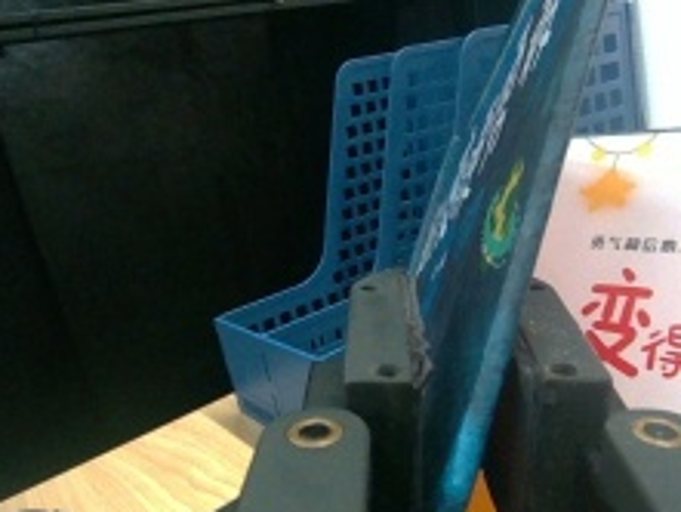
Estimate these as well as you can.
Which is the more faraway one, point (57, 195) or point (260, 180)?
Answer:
point (260, 180)
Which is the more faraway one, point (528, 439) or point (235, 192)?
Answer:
point (235, 192)
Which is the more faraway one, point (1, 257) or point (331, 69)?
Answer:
point (331, 69)
